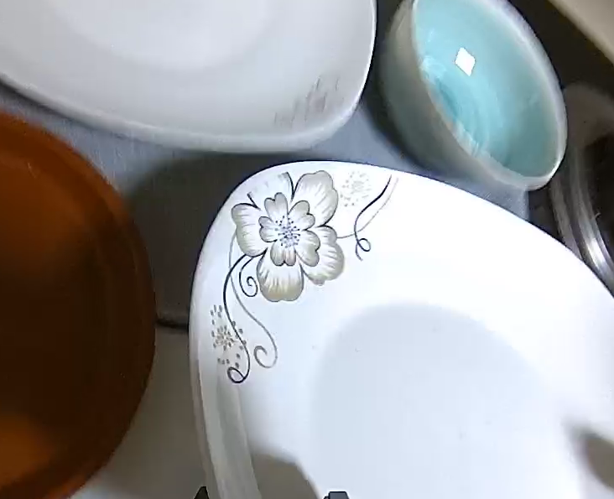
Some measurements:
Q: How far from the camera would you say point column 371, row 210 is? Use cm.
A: 18.9
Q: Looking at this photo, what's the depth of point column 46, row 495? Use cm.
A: 18.0
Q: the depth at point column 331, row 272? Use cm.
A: 17.8
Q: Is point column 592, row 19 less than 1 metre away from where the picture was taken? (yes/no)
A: Yes.
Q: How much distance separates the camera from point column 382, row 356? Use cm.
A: 18.2
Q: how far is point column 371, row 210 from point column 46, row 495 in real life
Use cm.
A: 13.7
